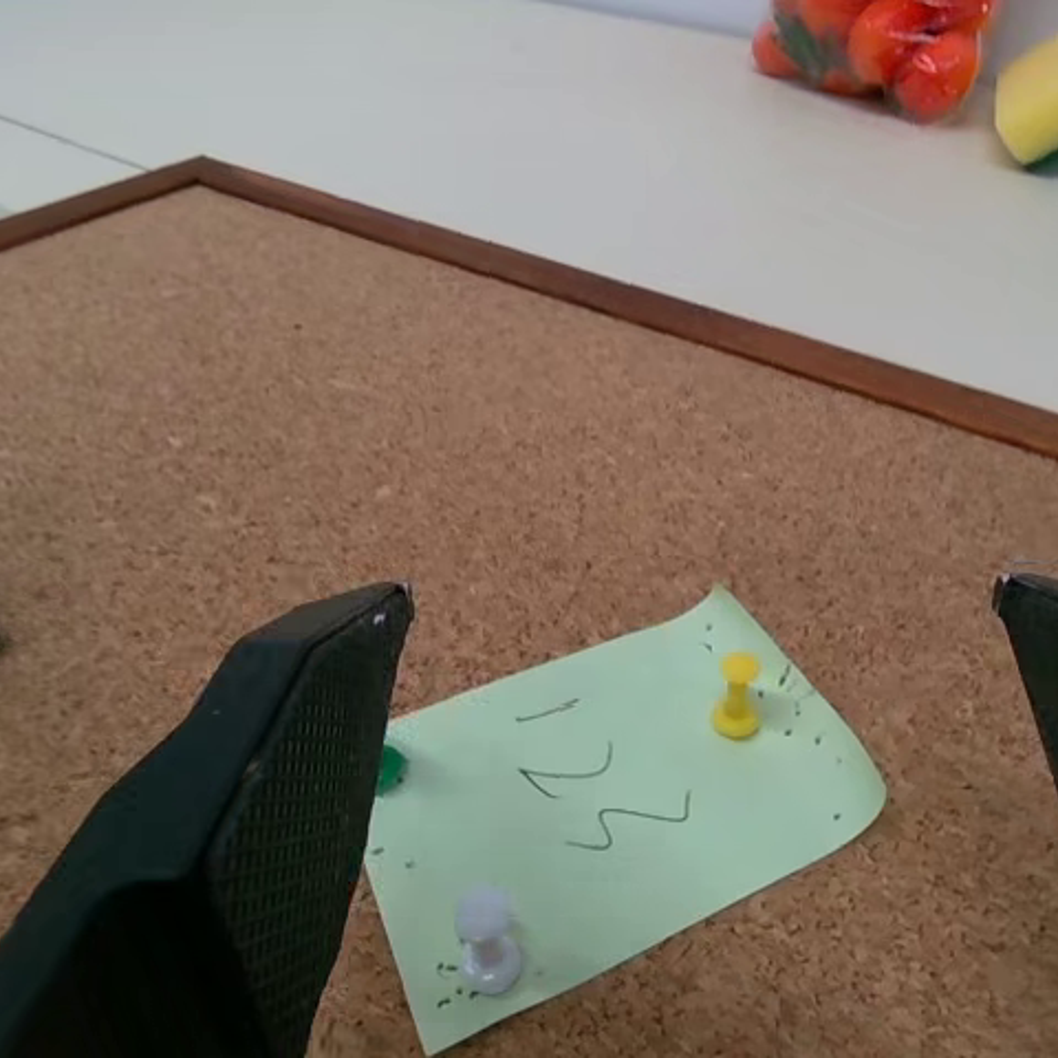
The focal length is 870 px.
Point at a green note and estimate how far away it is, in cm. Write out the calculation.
Location: (620, 821)
Endpoints: (377, 906), (816, 690)
Span in pixels = √((816 - 377)² + (906 - 690)²) = 489 px
Physical span ≈ 7.6 cm
Depth = focal length · physical span / span in pixels = 870 · 7.6 / 489 = 13.5 cm
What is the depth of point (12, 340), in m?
0.228
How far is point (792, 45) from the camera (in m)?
0.475
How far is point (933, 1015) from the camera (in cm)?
10.9
